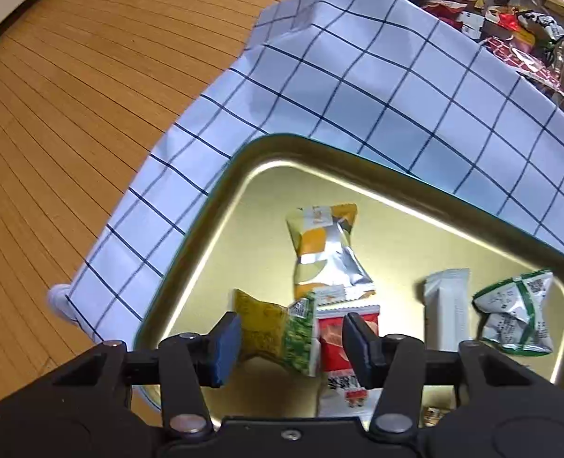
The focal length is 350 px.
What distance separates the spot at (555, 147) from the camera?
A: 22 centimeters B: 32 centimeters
A
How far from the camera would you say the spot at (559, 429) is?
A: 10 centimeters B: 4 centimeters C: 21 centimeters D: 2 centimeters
B
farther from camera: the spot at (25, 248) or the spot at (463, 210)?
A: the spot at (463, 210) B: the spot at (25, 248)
B
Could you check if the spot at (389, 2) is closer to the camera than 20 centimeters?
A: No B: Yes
A
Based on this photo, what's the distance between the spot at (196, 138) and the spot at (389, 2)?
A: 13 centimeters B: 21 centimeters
B
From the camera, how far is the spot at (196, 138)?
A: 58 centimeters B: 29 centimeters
B
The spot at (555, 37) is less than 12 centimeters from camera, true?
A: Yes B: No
B
